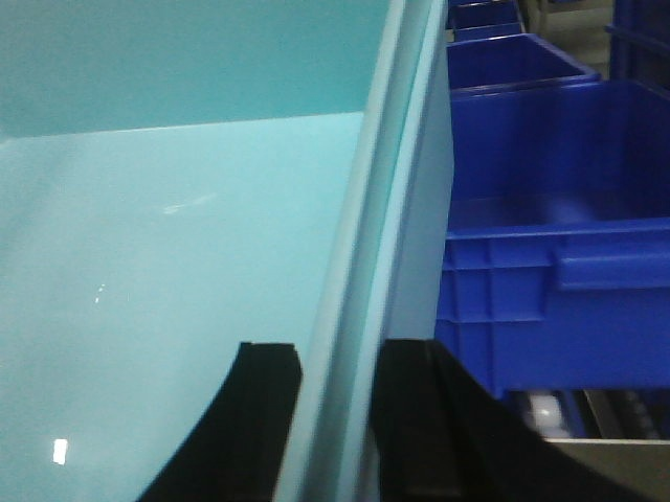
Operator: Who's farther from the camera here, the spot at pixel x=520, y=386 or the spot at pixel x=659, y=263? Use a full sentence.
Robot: Out of the spot at pixel x=520, y=386 and the spot at pixel x=659, y=263, the one further from the camera is the spot at pixel x=520, y=386.
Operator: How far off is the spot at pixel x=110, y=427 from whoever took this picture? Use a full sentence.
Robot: In this image, the depth of the spot at pixel x=110, y=427 is roughly 22.1 cm.
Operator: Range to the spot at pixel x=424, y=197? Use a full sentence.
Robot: By my estimate, the spot at pixel x=424, y=197 is 17.6 cm from the camera.
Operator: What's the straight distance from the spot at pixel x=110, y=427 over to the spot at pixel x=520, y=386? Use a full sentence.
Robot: Taking depth into account, the spot at pixel x=110, y=427 and the spot at pixel x=520, y=386 are 32.1 cm apart.
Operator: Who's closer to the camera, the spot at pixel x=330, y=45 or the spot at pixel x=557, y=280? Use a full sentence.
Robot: Measured from the camera, the closer of the spot at pixel x=330, y=45 and the spot at pixel x=557, y=280 is the spot at pixel x=330, y=45.
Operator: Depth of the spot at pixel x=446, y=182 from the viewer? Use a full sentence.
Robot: The range from the camera to the spot at pixel x=446, y=182 is 22.9 cm.
